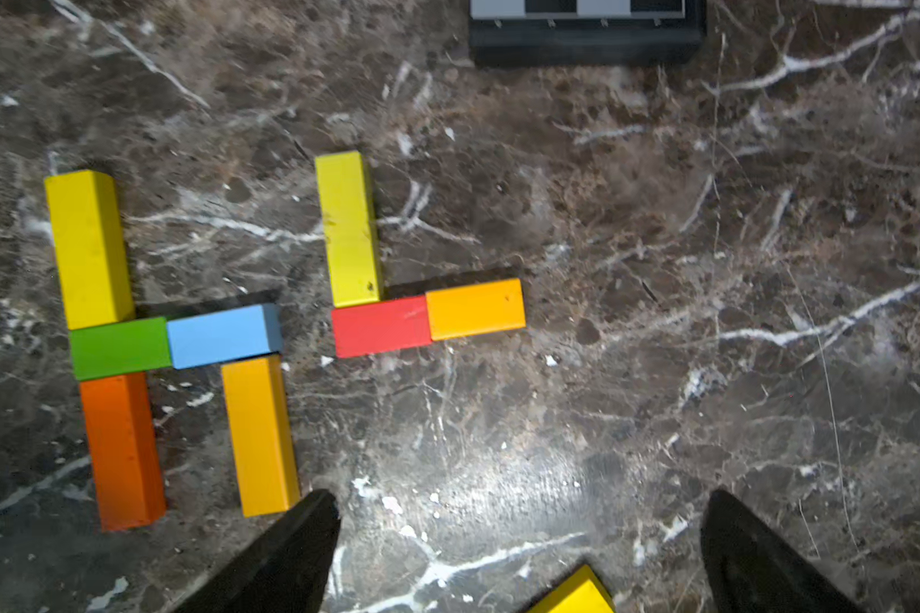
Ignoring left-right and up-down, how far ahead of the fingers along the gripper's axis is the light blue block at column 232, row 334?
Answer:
About 5.4 inches along the axis.
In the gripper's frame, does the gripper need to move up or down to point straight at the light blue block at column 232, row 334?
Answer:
It's down in the gripper's frame.
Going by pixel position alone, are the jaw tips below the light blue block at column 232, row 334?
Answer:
Yes.
